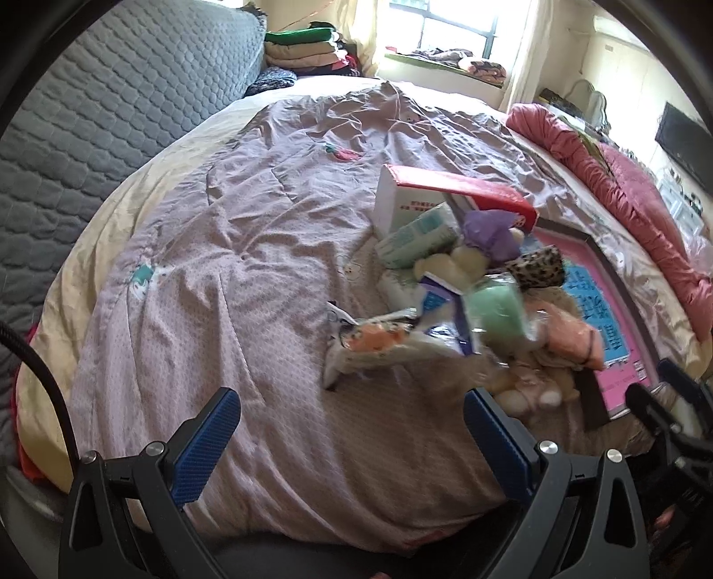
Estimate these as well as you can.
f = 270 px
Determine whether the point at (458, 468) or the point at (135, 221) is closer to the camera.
the point at (458, 468)
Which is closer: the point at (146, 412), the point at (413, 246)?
the point at (146, 412)
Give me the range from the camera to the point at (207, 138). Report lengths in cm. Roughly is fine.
47 cm
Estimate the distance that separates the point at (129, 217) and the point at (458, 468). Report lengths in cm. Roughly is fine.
47 cm
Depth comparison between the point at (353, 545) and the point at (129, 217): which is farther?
the point at (129, 217)
